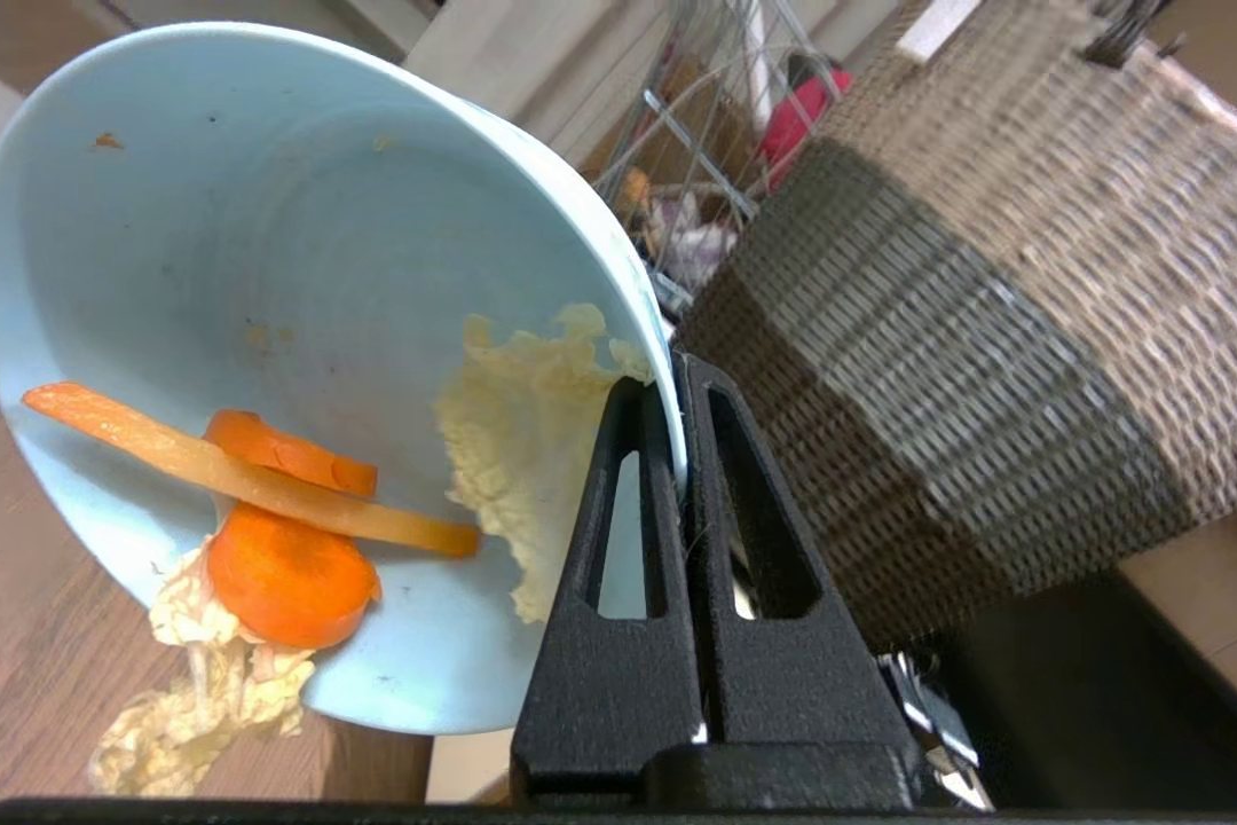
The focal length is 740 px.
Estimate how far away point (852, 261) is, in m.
0.52
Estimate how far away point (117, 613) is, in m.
0.68
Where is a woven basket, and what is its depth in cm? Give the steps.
Position in the image: (976, 344)
Opposite edges: (885, 87), (1169, 538)
Apparent size = sqrt((1169 - 885)^2 + (538 - 87)^2) = 533 px
True size: about 37.0 cm
Depth = focal length * true size / apparent size = 740 * 37.0 / 533 = 51.4 cm
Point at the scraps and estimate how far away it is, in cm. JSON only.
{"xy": [283, 573], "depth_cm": 14.1}
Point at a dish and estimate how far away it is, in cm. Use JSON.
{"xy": [254, 264], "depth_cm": 15.0}
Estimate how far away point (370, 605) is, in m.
0.16
